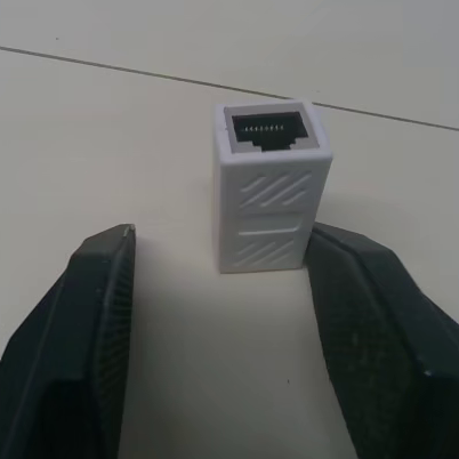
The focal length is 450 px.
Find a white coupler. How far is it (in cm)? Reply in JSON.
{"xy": [270, 185], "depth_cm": 8.3}
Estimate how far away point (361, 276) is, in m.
0.07
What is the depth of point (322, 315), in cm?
9.1
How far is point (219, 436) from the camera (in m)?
0.08
